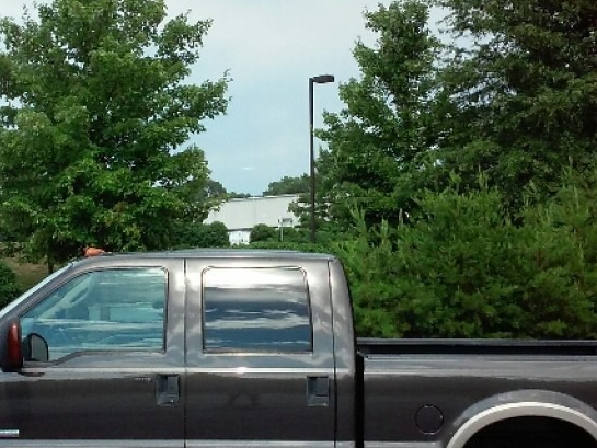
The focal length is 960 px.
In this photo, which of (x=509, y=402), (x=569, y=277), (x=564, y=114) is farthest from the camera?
(x=564, y=114)

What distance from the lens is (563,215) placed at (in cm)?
1390

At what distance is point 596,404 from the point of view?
547cm

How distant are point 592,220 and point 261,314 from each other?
1001cm

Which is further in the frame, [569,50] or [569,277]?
[569,50]

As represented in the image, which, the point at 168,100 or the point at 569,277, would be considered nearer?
the point at 569,277

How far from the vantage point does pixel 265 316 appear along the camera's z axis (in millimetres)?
5631

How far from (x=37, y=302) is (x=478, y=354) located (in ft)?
8.94

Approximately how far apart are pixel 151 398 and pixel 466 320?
7.40m

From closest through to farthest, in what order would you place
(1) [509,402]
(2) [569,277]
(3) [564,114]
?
(1) [509,402] → (2) [569,277] → (3) [564,114]

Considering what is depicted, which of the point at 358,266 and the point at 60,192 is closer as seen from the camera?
the point at 358,266

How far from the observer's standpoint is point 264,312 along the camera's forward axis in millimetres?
5638

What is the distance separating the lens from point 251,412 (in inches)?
213

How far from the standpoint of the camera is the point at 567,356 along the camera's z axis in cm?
567

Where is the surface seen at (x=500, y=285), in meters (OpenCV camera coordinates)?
(2.49, 0.76, 12.10)

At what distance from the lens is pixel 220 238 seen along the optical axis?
50.8m

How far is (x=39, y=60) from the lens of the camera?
2338cm

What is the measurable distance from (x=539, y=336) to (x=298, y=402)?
24.5ft

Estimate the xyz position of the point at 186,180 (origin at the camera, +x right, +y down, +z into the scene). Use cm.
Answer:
(-273, -107, 2341)

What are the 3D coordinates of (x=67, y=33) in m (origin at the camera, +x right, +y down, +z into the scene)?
(-5.38, -4.44, 22.16)

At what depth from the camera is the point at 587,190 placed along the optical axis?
65.1 feet

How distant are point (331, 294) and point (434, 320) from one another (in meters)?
6.71

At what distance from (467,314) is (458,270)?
22.5 inches
